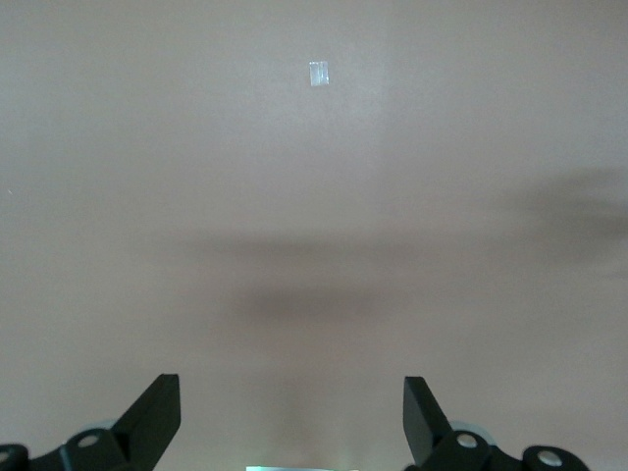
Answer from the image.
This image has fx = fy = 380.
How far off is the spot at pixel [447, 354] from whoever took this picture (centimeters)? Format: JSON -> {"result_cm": 60.9}
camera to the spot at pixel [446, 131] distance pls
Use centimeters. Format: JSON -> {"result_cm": 53.2}
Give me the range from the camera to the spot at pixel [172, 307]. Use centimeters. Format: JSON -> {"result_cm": 59.2}
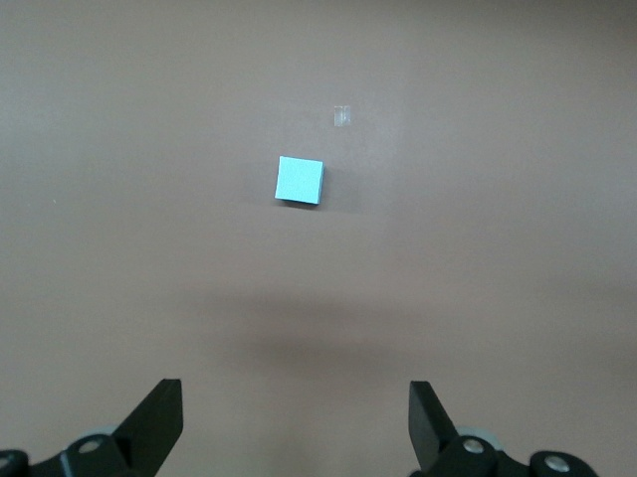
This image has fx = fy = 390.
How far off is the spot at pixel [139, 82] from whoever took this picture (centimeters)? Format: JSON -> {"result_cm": 58.9}
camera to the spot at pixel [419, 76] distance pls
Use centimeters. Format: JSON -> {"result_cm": 57.5}
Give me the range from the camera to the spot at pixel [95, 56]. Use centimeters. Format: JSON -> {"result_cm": 58.6}
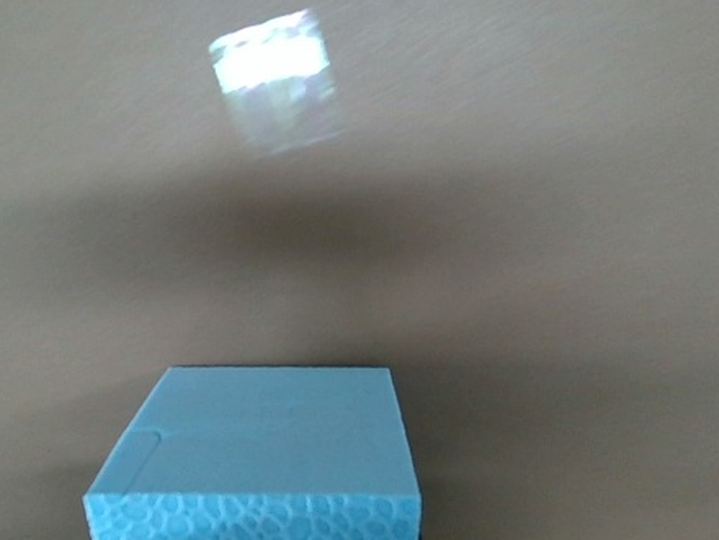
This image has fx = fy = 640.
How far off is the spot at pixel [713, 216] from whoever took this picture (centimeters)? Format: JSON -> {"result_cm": 16.4}
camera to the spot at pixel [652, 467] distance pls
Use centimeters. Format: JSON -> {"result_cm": 17.9}
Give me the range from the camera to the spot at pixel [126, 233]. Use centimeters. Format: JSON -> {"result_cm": 15.7}
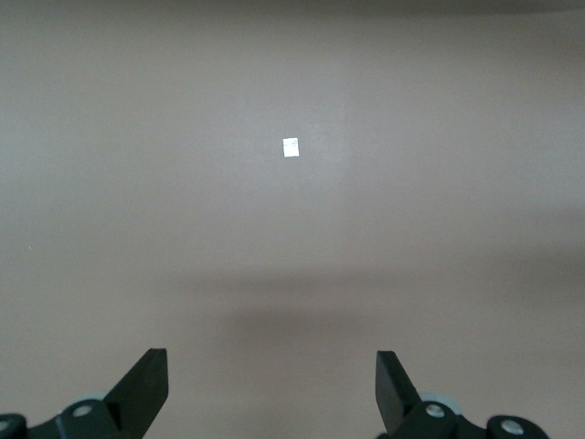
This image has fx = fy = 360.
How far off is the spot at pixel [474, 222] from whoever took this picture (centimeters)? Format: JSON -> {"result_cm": 60.0}
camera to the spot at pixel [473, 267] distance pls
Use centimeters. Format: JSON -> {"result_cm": 60.6}
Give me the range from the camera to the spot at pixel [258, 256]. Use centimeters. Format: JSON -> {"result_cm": 60.6}
